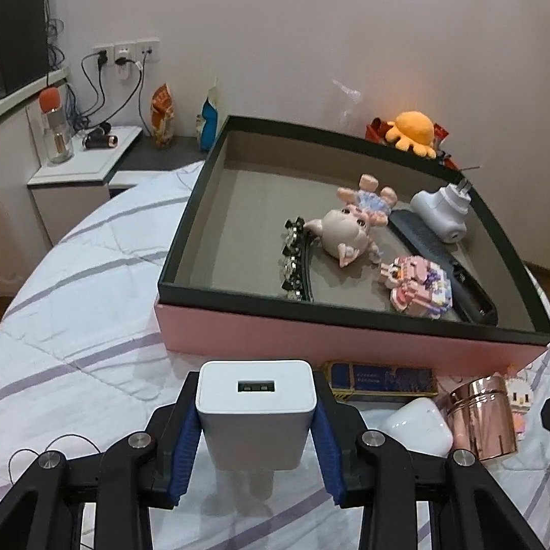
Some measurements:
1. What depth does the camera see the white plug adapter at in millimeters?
261
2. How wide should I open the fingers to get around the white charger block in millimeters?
37
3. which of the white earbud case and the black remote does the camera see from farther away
black remote
